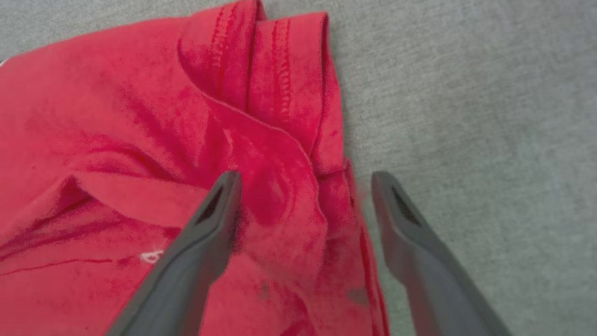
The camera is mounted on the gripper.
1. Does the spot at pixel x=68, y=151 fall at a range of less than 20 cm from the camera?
yes
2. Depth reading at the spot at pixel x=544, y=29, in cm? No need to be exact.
roughly 11 cm
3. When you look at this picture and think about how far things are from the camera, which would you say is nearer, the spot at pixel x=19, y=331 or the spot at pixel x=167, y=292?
the spot at pixel x=167, y=292
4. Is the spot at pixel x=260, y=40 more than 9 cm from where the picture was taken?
yes
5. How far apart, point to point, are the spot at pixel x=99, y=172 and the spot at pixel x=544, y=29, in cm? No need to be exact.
roughly 18 cm
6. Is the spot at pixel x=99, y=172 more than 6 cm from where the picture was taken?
yes
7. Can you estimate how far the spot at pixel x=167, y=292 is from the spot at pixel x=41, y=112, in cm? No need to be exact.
roughly 12 cm
